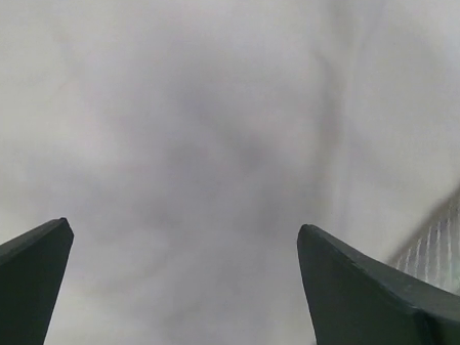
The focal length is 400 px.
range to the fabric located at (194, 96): 23.0 cm
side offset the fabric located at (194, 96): 0.2 cm right
